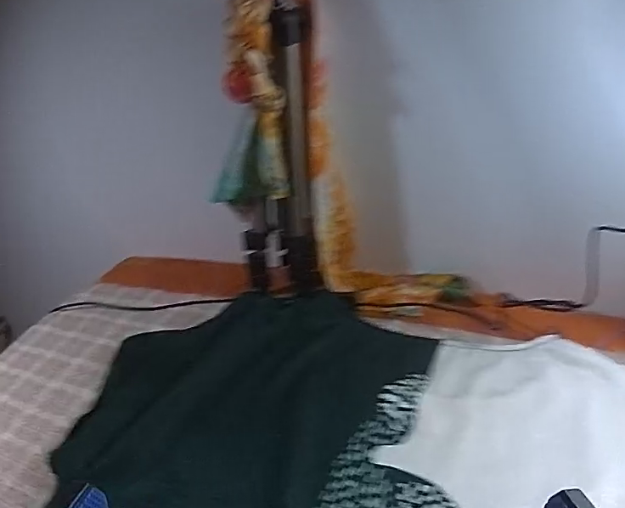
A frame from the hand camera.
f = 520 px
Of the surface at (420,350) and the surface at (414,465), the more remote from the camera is the surface at (420,350).
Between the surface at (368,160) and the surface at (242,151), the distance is 0.131 metres.
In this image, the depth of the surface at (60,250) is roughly 0.800 metres.
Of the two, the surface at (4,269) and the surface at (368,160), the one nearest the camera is the surface at (368,160).
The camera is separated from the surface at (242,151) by 0.495 metres.
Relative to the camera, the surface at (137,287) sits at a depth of 0.615 metres.
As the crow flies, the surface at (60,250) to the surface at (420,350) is 0.627 metres.
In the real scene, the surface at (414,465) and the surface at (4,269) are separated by 0.885 metres, point to point.
